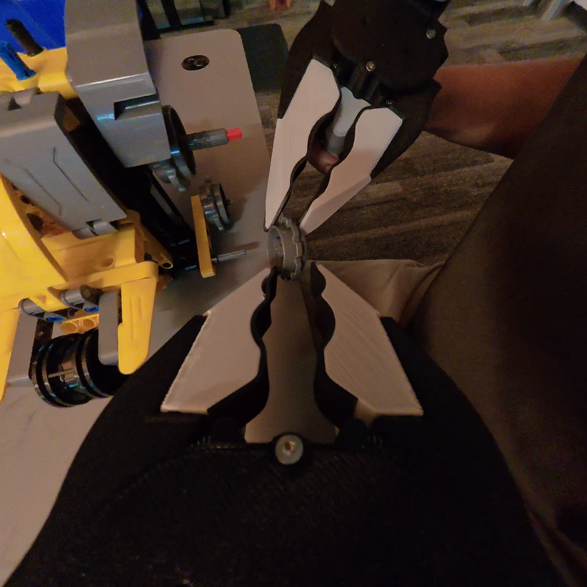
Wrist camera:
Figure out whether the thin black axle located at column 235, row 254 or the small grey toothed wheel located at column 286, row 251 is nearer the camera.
The small grey toothed wheel
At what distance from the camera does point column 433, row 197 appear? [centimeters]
112.8 centimeters
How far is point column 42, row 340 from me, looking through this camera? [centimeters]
10.3 centimeters
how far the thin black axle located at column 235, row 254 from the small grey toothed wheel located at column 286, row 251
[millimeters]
44 millimeters
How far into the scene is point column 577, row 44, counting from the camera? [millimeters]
1546 millimeters
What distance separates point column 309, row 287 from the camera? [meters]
0.191 meters
